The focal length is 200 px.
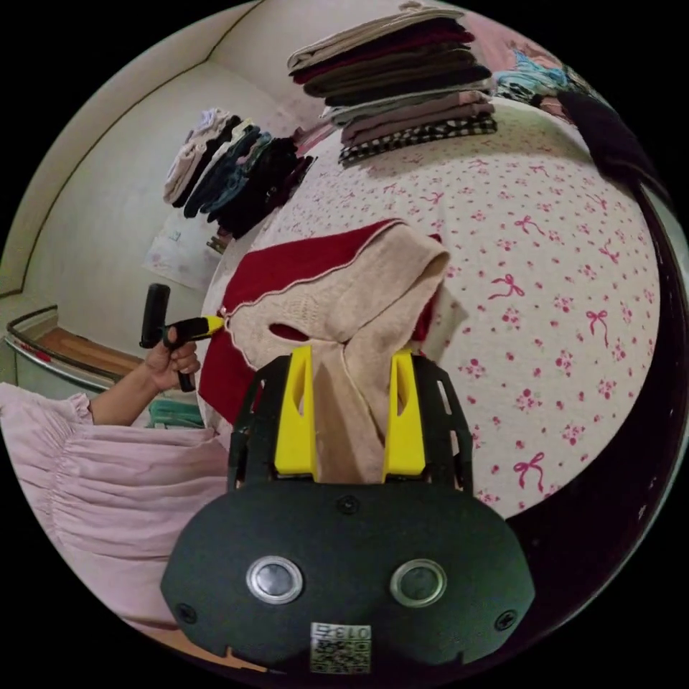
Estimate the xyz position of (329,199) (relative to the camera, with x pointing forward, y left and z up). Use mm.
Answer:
(359, 29, 316)

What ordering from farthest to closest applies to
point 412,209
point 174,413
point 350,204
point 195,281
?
point 195,281 > point 174,413 > point 350,204 > point 412,209

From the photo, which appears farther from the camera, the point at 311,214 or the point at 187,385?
the point at 311,214

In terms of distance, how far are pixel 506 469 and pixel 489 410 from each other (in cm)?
4.8

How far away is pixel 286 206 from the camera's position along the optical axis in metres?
0.50

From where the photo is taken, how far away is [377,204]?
0.26 metres

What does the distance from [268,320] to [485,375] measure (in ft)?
0.70

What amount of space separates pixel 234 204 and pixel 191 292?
5.172ft

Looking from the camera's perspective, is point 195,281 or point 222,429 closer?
point 222,429

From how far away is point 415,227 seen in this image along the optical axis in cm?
21.0

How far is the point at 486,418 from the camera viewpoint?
124 mm

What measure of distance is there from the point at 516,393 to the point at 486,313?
0.228 feet

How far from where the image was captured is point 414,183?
23.2cm

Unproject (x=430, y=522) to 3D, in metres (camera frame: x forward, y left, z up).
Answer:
(0.038, -0.023, -0.045)

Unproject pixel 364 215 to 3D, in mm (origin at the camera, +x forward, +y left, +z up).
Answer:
(272, -34, 206)

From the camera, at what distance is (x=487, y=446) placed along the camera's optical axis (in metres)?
0.12

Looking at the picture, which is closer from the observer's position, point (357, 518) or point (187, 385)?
point (357, 518)

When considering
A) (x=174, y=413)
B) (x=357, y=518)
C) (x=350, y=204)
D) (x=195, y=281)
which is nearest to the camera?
(x=357, y=518)

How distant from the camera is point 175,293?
151.7 centimetres

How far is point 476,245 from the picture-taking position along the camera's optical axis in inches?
6.30

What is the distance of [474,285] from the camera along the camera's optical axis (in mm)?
155

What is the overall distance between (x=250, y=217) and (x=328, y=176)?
343 mm

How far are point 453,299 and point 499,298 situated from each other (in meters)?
0.04
